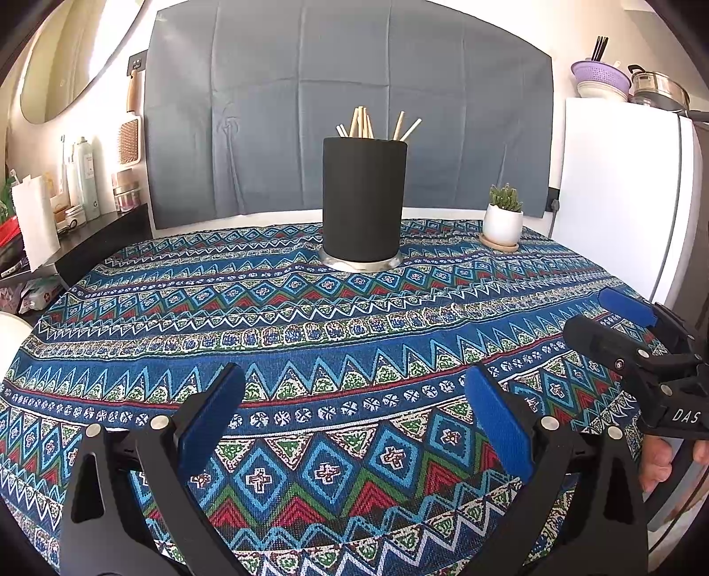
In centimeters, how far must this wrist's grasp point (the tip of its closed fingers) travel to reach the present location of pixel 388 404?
6.1

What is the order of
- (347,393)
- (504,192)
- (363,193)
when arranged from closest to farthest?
(347,393)
(363,193)
(504,192)

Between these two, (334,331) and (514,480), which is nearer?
(514,480)

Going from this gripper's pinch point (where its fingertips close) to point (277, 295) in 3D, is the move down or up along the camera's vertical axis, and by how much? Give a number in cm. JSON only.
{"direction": "up", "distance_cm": 2.7}

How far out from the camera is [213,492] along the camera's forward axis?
0.331 feet

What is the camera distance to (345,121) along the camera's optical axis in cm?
53.0

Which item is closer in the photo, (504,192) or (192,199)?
(504,192)

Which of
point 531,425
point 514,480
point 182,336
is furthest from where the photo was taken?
point 182,336

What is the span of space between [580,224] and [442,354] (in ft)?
2.85

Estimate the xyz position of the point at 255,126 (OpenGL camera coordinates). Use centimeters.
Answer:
(-21.4, 35.6, -49.6)

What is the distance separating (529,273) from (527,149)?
55.6 centimetres

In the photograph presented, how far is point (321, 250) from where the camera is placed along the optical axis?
15.05 inches

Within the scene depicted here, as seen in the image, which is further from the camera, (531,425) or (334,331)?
(334,331)

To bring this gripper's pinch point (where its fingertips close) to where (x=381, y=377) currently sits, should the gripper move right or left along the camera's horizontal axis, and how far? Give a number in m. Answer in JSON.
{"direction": "right", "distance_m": 0.021}

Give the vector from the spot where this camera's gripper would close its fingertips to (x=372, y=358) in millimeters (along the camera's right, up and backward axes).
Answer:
(15, -19, -77)

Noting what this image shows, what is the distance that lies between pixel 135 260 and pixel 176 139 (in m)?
0.31

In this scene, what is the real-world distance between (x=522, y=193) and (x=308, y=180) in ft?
2.13

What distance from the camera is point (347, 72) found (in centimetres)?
47.2

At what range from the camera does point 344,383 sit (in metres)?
0.18

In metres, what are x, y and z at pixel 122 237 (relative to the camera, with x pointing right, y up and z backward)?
(-0.482, 0.108, -0.413)

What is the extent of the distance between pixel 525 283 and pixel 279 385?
33.9cm

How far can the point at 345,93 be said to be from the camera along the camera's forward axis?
0.50 metres

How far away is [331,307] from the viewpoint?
0.27 metres

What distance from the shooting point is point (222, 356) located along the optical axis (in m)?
0.20

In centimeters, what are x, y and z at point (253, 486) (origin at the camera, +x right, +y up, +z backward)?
(-5.3, -10.5, -11.0)

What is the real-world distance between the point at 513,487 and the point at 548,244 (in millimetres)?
606

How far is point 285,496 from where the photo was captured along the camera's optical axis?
10.7cm
